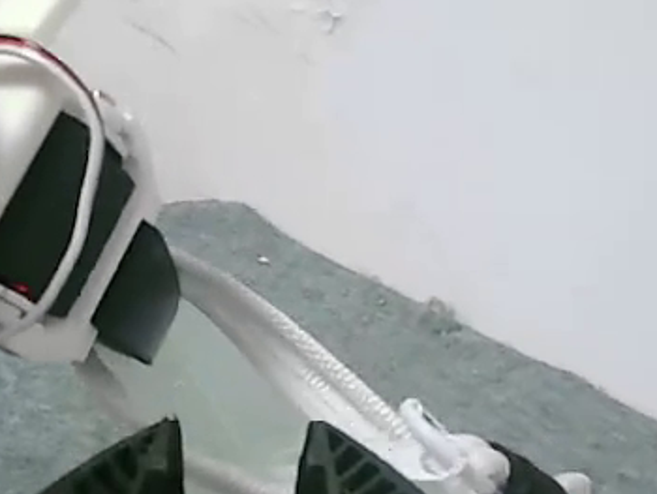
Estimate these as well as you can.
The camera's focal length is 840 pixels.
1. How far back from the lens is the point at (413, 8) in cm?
54.4
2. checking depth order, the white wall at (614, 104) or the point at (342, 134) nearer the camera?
white wall at (614, 104)
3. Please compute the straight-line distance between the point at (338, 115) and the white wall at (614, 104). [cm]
20.6
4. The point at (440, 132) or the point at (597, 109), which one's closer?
point at (597, 109)
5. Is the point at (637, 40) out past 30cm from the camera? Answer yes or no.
yes
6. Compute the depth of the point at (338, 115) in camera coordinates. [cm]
61.4
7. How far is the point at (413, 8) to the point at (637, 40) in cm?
14.6
